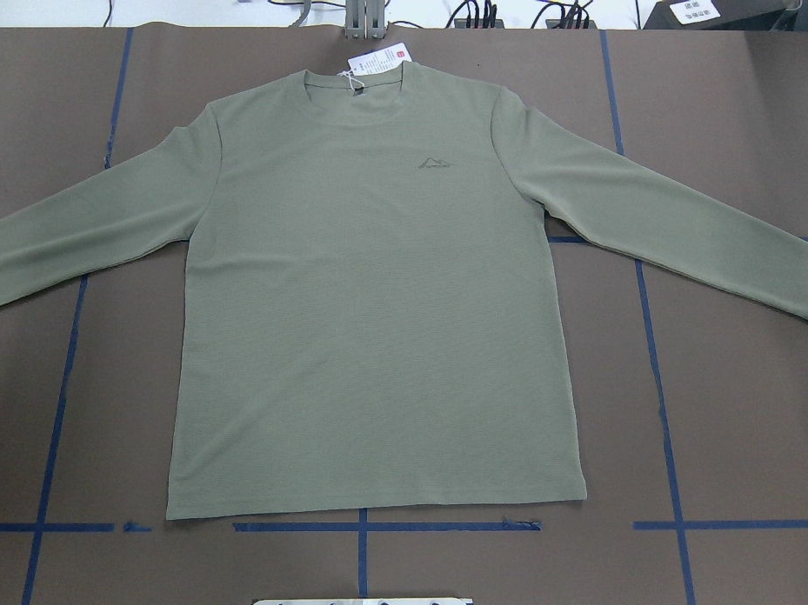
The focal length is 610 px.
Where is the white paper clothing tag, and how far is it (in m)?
(392, 56), 1.021 m
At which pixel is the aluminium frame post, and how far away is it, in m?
(363, 19), 0.991 m
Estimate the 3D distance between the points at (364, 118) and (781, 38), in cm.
73.0
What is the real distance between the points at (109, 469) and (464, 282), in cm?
53.7
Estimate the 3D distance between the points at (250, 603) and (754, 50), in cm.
115.6
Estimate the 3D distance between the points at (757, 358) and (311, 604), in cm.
67.3
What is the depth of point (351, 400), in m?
0.810
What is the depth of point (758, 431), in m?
0.801
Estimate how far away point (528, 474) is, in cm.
78.1
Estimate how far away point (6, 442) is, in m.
0.789
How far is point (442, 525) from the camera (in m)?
0.760
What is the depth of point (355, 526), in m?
0.758
